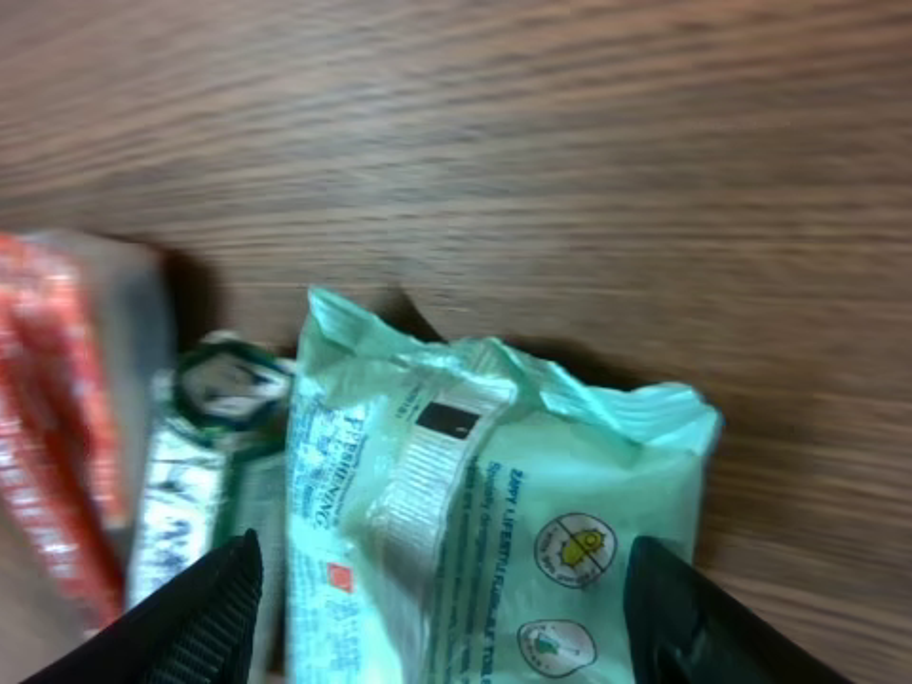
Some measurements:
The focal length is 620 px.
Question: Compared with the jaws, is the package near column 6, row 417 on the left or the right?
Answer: left

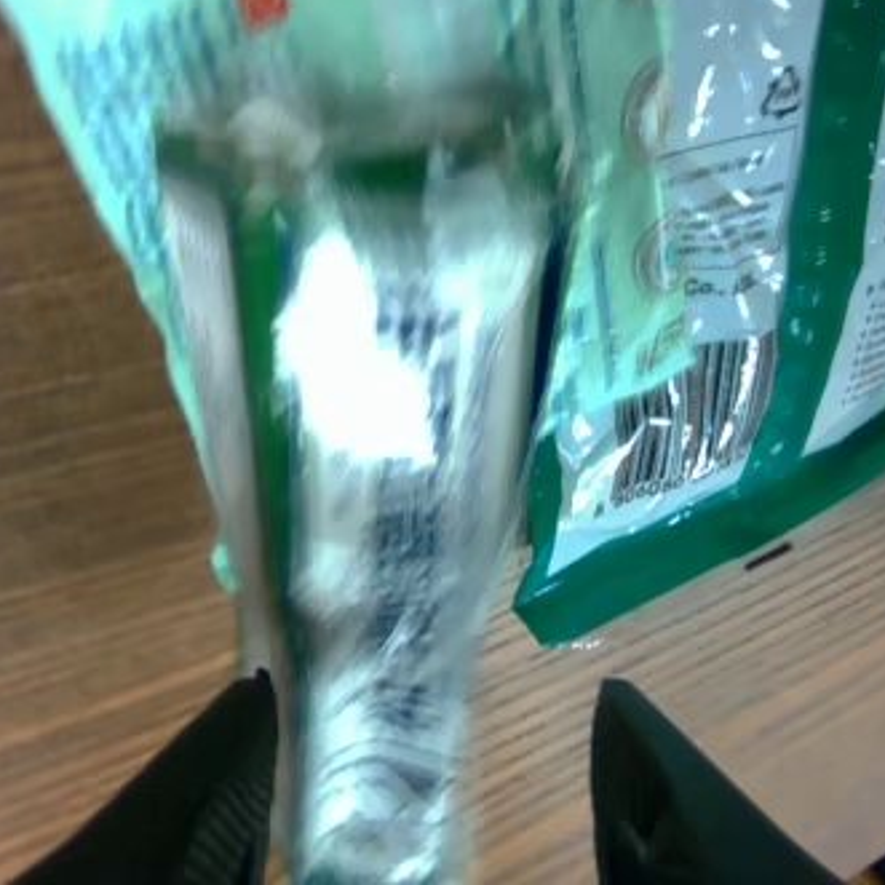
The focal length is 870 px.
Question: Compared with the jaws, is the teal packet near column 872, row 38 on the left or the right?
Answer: right

